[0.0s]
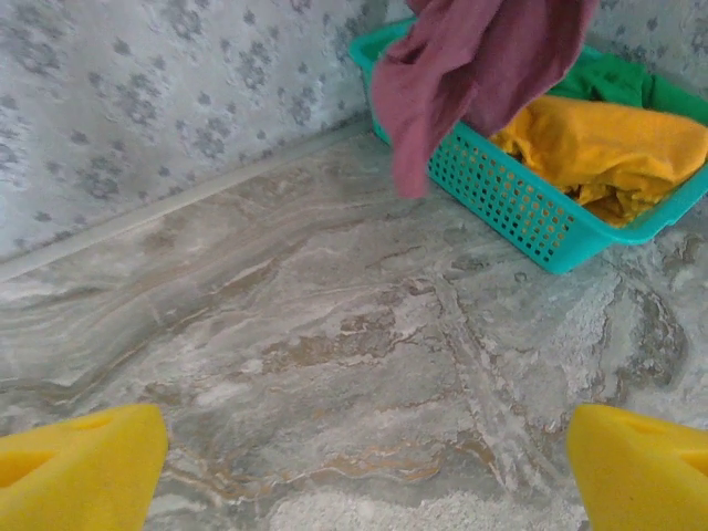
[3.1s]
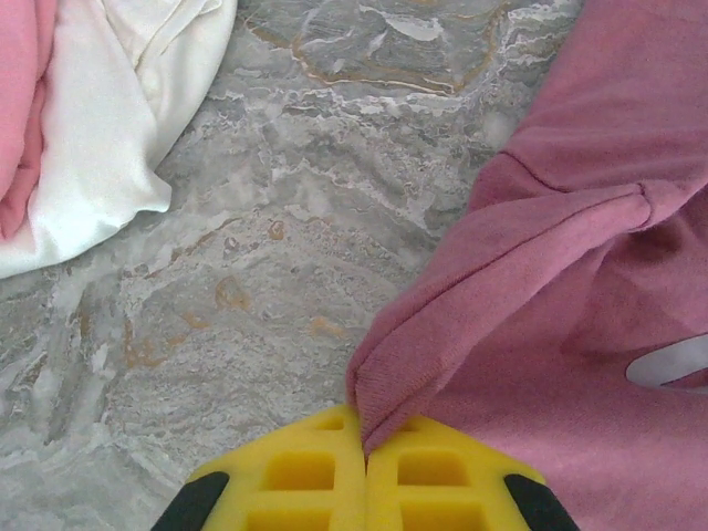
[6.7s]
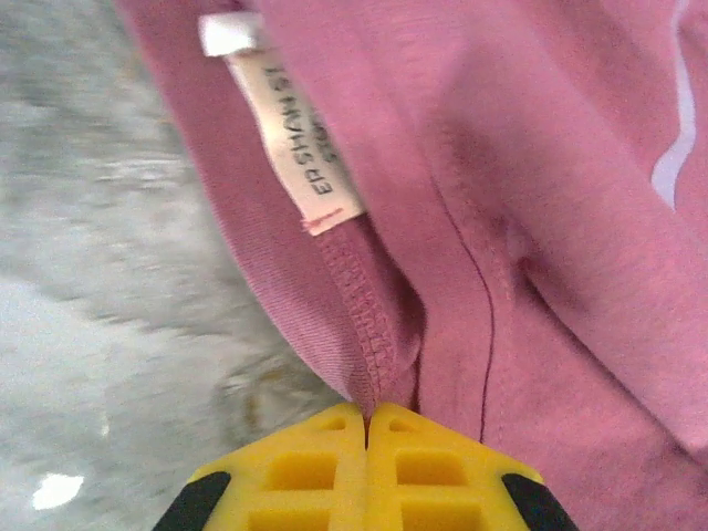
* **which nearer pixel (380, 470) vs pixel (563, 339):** Pixel (380, 470)
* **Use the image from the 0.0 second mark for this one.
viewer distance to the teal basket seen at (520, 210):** 403 millimetres
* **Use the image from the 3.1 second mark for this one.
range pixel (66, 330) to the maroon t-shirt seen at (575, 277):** 214 millimetres
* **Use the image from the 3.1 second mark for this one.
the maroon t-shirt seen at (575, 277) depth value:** 168 millimetres
